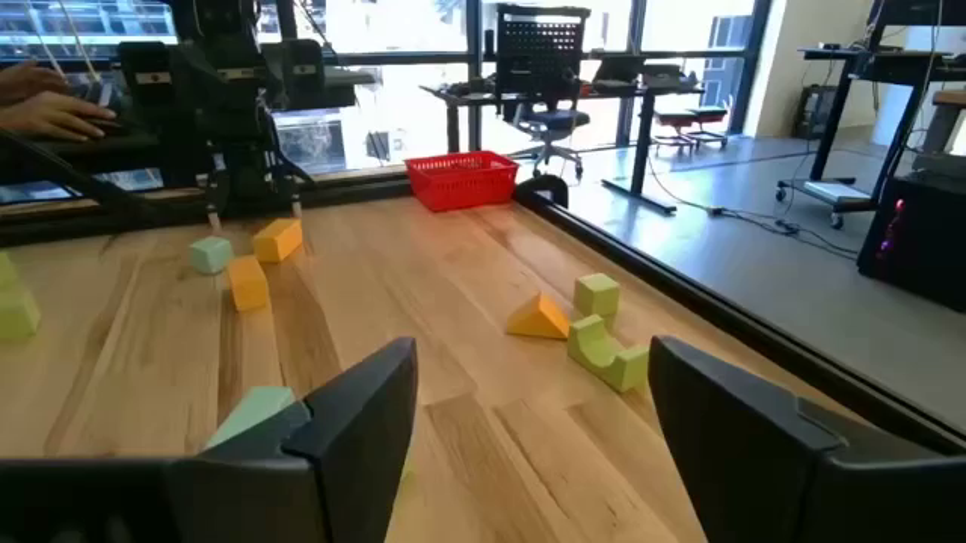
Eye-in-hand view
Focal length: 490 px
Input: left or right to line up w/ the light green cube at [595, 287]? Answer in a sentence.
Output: Relative to the gripper, the light green cube at [595, 287] is on the right.
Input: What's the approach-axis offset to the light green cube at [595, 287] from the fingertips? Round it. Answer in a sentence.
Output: The approach-axis offset between the TCP and the light green cube at [595, 287] is 13 inches.
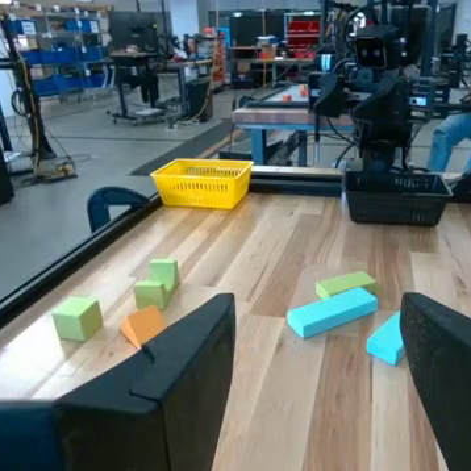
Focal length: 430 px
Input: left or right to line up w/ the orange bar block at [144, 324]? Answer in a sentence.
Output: Relative to the gripper, the orange bar block at [144, 324] is on the left.
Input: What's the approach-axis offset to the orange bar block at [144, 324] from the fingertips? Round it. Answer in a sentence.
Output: The approach-axis offset between the TCP and the orange bar block at [144, 324] is 10 inches.
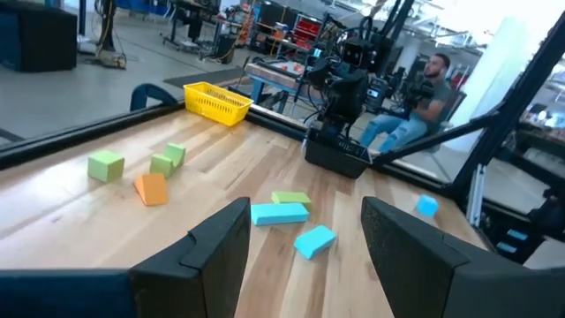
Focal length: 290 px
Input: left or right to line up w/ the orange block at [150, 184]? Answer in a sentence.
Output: Relative to the gripper, the orange block at [150, 184] is on the left.
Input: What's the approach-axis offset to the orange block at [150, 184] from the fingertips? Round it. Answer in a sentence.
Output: The approach-axis offset between the TCP and the orange block at [150, 184] is 9 inches.
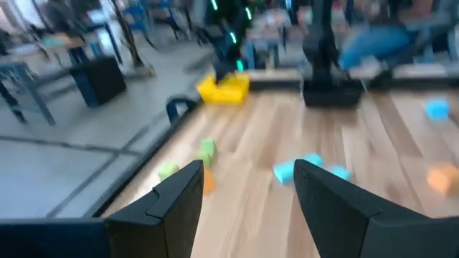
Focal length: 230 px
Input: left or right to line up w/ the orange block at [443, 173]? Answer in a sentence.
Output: Relative to the gripper, the orange block at [443, 173] is on the right.
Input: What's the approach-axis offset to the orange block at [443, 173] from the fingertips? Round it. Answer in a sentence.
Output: The approach-axis offset between the TCP and the orange block at [443, 173] is 8 inches.
